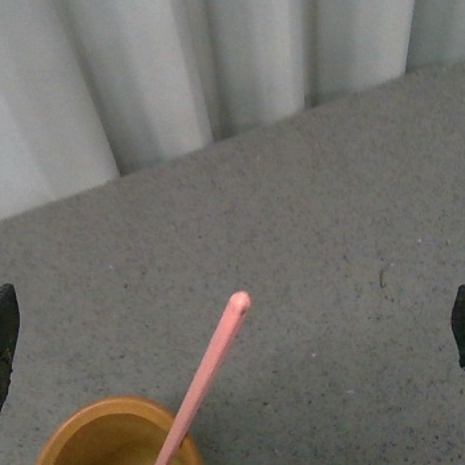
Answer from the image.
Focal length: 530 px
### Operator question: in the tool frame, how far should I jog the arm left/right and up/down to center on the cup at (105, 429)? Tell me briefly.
It's 4 cm to the left and 16 cm down.

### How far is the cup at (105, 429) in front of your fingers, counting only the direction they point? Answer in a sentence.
Only counting the approach direction, the cup at (105, 429) is forward of the fingertip plane by 8 cm.

